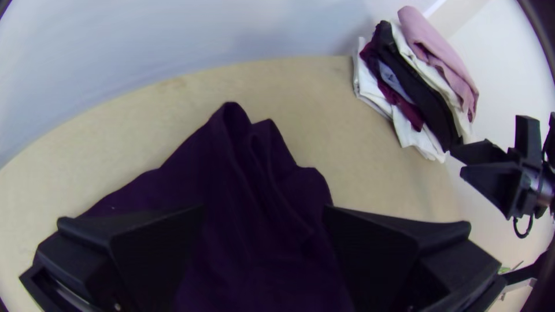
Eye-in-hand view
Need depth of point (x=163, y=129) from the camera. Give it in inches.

8.2 inches.

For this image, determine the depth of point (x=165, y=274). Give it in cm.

6.3 centimetres.

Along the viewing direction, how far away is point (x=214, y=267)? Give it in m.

0.171 metres.

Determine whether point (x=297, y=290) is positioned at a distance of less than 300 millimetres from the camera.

Yes.

